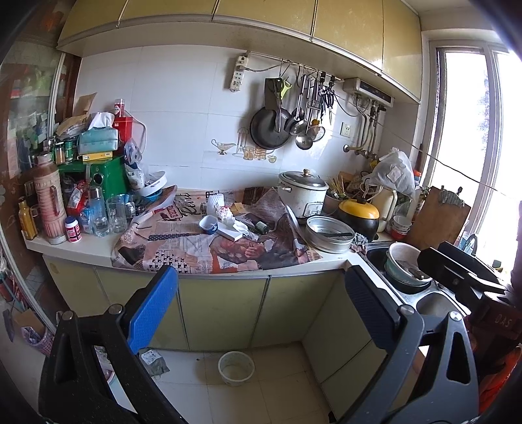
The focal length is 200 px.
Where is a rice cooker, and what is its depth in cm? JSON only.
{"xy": [303, 195], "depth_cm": 88.1}
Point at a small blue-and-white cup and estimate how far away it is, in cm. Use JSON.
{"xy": [207, 224], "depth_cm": 75.5}
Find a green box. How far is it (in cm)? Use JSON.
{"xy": [104, 177], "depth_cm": 61.0}
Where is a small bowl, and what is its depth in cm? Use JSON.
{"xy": [236, 368], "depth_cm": 82.9}
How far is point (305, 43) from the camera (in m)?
0.60
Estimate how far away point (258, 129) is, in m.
0.93
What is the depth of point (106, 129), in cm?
62.7
